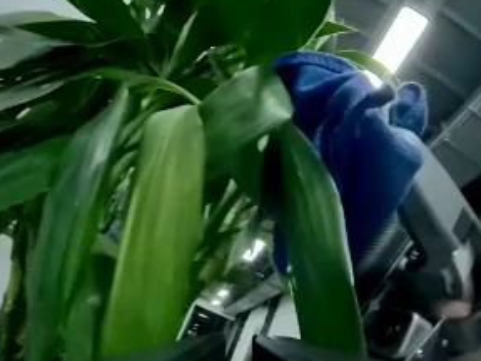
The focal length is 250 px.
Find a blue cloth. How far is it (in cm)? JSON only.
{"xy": [364, 131], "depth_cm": 9.4}
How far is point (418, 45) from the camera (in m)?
1.425
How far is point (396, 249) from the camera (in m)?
0.157
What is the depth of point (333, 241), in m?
0.098
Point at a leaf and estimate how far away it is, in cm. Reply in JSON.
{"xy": [161, 234], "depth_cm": 10.9}
